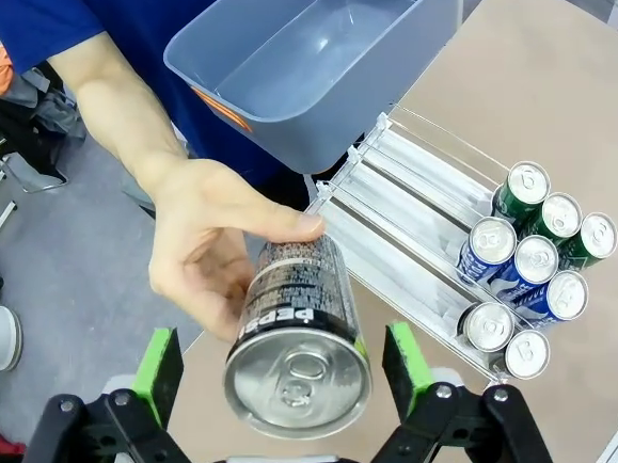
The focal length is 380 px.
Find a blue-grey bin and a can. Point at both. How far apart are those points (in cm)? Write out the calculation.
Blue-grey bin: at (318, 42), depth ≈ 42.0 cm
Can: at (297, 380), depth ≈ 11.6 cm
Difference across the image ≈ 25.7 cm
Depth difference = 42.0 − 11.6 = 30.4 cm
Total distance = √(difference across the image² + depth difference²) = √(25.7² + 30.4²) = 39.8 cm
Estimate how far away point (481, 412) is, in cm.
8.8
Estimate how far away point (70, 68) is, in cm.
35.4
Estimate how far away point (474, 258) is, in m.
0.36
